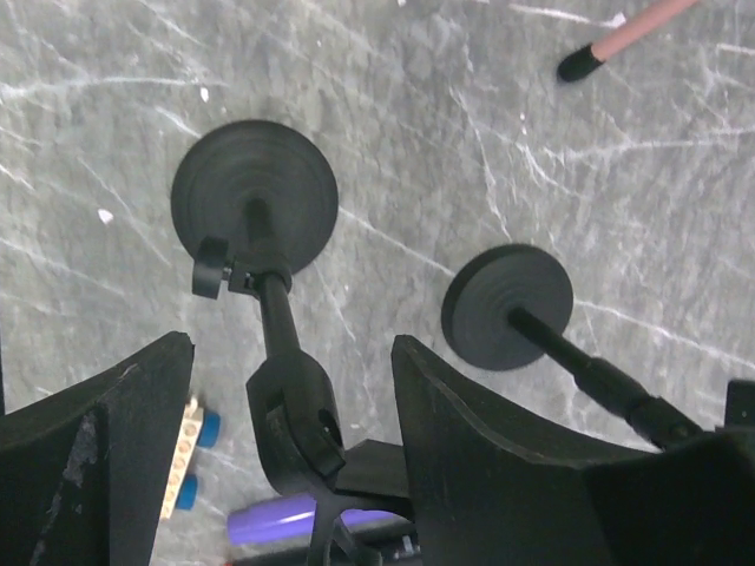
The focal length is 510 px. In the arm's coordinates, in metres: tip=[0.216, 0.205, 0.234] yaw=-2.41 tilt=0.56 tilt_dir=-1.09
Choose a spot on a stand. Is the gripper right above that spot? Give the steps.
Stand: pixel (509, 300)
Where the gripper would land: (287, 344)
Error right in the picture ≈ 0.198 m
Error up in the picture ≈ -0.079 m (measured parallel to the ground, though from here the point appears above the landing spot)
Picture right, in the arm's axes = (cos(yaw), sin(yaw)) = (cos(-2.41), sin(-2.41)) = (-0.744, -0.668)
Picture up, in the arm's axes = (-sin(yaw), cos(yaw)) = (0.668, -0.744)
Move = error right × picture right + error up × picture up = 0.198 × (-0.744, -0.668) + (-0.079) × (0.668, -0.744) = (-0.200, -0.073) m
Goal = tip + move = (0.216, 0.205) + (-0.200, -0.073) = (0.016, 0.132) m
Length of the move = √((-0.200)² + (-0.073)²) = 0.213 m
Lined up (within 0.02 m)? 0.213 ≥ 0.02, so no
